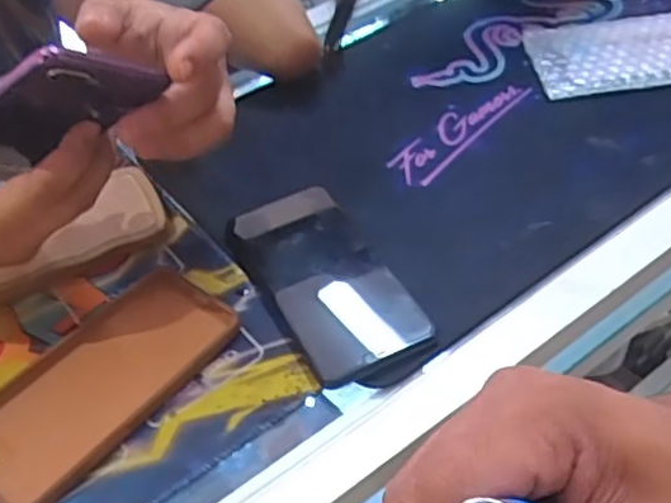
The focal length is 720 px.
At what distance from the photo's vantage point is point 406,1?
0.719m

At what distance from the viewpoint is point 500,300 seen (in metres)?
0.427

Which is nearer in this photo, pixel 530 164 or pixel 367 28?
pixel 530 164

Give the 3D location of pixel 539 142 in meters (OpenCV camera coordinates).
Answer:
(0.147, -0.078, 0.525)

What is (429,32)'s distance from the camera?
636 millimetres

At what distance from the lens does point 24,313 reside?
0.441 meters

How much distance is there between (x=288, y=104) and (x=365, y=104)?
0.061 m

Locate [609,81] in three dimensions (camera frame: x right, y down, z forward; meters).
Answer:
(0.208, -0.128, 0.556)

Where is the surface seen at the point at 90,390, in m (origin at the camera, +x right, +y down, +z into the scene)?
(-0.137, 0.078, 0.398)

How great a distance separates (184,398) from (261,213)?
0.145 m

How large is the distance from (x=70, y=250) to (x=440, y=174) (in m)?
0.252

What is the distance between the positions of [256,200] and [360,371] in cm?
16.4

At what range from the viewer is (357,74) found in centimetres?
59.6

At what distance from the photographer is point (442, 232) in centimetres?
46.2

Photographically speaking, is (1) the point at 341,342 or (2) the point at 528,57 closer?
(1) the point at 341,342

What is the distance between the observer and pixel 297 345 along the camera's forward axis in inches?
16.08

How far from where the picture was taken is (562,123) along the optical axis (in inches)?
21.11

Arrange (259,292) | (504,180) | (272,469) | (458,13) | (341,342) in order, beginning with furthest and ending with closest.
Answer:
1. (458,13)
2. (504,180)
3. (259,292)
4. (341,342)
5. (272,469)

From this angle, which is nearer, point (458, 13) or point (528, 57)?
point (528, 57)

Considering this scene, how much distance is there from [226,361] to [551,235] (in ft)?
0.721

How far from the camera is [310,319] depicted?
16.26 inches

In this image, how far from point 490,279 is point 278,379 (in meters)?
0.144

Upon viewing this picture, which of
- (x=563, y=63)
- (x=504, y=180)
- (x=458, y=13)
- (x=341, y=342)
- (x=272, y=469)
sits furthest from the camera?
(x=458, y=13)
